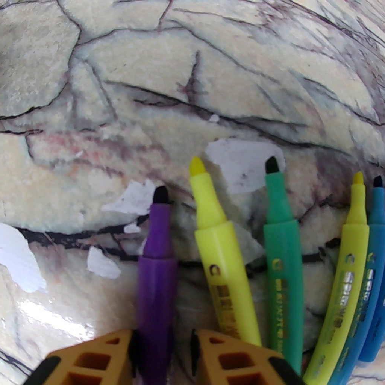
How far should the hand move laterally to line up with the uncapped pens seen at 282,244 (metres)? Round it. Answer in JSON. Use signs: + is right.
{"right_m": 0.04}
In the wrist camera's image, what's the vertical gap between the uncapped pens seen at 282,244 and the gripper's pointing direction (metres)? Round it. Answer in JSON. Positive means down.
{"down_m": -0.03}
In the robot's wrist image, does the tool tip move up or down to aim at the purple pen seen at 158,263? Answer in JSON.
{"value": "up"}
